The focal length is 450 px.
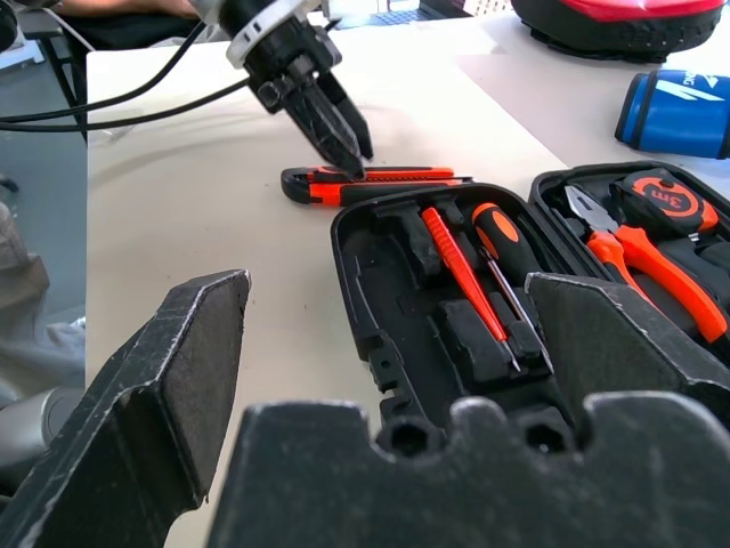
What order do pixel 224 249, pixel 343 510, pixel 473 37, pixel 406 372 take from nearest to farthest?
pixel 343 510, pixel 406 372, pixel 224 249, pixel 473 37

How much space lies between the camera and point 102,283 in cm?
26.8

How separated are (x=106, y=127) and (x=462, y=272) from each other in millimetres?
321

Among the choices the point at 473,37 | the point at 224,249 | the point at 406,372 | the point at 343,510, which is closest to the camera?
the point at 343,510

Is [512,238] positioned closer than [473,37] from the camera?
Yes

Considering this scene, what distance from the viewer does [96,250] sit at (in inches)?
11.27

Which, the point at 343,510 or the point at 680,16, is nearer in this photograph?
the point at 343,510

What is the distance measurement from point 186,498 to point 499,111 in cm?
43.3

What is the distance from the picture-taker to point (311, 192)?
31.2 cm

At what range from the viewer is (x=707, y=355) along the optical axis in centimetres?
6.1

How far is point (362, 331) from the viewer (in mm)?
231

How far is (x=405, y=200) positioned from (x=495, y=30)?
406mm

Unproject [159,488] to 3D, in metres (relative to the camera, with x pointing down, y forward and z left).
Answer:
(0.030, 0.061, 0.028)

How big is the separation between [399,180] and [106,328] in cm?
21.5

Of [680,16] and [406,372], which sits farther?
[680,16]

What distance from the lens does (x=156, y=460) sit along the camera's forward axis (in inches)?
2.37

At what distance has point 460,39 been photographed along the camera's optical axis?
0.541 m

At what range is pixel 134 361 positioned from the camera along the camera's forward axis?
0.200ft

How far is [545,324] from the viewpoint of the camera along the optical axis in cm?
9.6

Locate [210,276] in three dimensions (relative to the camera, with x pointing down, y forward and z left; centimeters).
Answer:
(0.1, 8.7, 3.0)

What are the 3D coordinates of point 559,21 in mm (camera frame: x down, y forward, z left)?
(-271, 467, -213)

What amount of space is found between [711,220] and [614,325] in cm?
29.1

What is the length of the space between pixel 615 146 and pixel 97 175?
42.9cm
